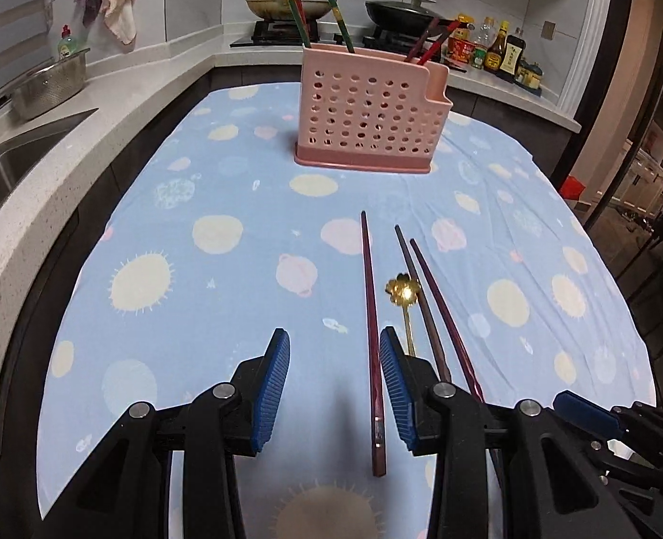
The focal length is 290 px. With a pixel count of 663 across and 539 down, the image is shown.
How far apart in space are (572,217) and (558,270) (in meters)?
0.19

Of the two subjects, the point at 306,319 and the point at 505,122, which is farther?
the point at 505,122

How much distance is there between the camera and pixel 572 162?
89.7 centimetres

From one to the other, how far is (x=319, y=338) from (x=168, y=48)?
84.5 centimetres

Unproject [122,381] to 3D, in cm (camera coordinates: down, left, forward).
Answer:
(8.3, 15.1, 16.2)

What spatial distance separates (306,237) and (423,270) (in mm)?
111

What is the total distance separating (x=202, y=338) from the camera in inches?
7.67

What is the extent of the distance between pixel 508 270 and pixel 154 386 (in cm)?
33.8

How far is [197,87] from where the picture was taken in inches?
21.68

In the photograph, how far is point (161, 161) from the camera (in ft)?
1.06

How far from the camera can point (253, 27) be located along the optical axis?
92.1cm

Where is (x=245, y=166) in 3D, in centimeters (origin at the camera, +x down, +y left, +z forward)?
(-12.3, 10.4, 32.9)

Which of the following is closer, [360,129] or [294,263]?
[294,263]

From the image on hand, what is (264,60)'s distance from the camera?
2.025 ft

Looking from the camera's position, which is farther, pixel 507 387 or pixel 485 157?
pixel 485 157

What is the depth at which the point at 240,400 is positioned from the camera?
0.08m

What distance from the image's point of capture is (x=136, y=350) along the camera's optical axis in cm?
17.9

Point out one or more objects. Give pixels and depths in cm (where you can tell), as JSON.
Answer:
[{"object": "sink", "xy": [8, 163]}, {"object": "steel colander", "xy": [48, 86]}, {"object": "gold flower-bowl spoon", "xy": [405, 299], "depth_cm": 23.0}, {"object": "pink perforated utensil holder", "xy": [369, 113], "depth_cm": 29.5}]
